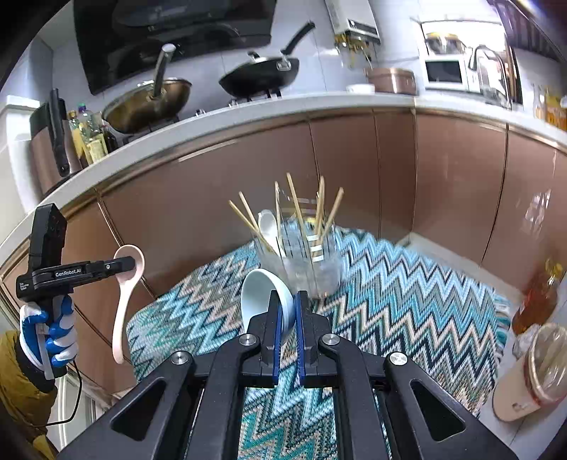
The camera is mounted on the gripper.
the spot at (x=307, y=381) distance from the pale countertop at (x=248, y=110): 0.526 metres
the spot at (x=249, y=296) distance from the spot at (x=347, y=173): 0.641 metres
the spot at (x=369, y=294) distance from the spot at (x=279, y=107): 0.472 metres
the spot at (x=271, y=366) distance from the spot at (x=125, y=136): 0.828 metres
farther object (the spot at (x=307, y=381) | the spot at (x=249, y=296)): the spot at (x=249, y=296)
